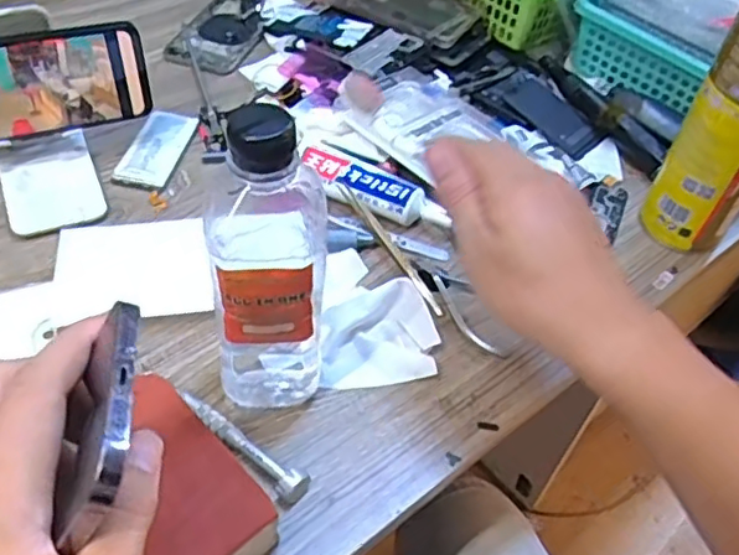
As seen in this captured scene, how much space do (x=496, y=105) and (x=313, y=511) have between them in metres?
0.400

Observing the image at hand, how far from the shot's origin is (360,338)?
46.8 centimetres

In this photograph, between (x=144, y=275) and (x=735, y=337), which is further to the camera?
(x=735, y=337)

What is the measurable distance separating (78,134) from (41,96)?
0.056 metres

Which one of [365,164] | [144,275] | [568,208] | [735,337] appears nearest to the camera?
[568,208]

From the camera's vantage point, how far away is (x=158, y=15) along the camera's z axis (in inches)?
28.19

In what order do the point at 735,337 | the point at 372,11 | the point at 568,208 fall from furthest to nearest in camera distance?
the point at 735,337 > the point at 372,11 > the point at 568,208

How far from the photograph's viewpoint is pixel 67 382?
256mm

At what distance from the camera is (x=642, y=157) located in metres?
0.601

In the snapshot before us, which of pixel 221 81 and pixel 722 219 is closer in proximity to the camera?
pixel 722 219

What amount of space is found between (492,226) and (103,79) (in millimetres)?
321

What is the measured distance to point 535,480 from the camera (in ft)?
3.833

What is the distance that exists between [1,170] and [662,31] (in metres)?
0.548

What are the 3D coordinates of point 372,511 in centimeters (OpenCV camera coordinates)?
(0.2, 13.0, 40.1)

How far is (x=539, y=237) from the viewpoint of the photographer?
0.359 metres

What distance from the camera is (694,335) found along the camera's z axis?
146.2 cm

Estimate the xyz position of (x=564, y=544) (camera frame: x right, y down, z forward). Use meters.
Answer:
(0.321, 0.439, 1.185)

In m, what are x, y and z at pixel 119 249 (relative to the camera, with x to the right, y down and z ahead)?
(-0.168, -0.019, 0.484)

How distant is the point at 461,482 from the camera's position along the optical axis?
0.635m

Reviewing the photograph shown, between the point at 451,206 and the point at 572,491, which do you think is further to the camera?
the point at 572,491

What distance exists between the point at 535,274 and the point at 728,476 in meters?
0.134

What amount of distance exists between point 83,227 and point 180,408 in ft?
0.598

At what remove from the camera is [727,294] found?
53.98 inches
